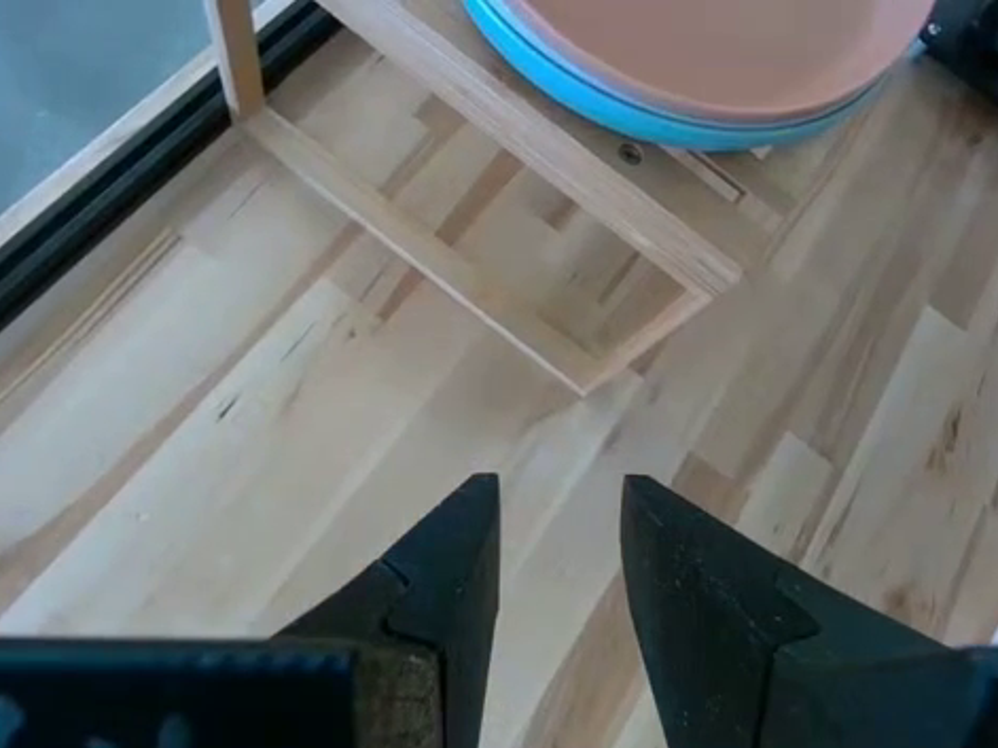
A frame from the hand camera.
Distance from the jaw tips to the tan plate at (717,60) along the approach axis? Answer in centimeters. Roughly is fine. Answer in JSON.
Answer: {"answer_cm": 15}
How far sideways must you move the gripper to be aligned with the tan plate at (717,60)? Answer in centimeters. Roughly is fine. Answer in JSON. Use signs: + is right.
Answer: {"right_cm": 6}
